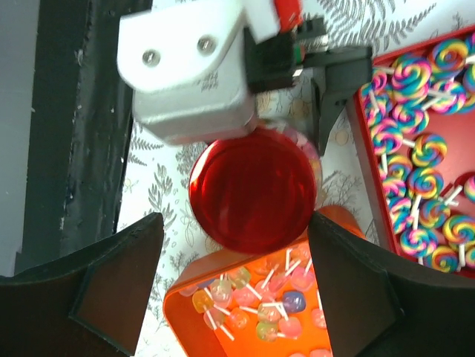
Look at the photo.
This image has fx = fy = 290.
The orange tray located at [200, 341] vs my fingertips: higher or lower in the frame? lower
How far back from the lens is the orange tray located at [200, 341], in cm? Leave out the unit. 28.6
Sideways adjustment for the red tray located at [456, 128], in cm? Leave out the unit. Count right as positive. +17.2
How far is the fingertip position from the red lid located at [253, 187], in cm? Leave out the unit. 2.2
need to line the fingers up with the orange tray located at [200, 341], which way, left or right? left
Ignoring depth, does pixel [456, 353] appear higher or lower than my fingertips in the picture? lower
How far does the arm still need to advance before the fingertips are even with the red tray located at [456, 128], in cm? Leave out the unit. 9.7
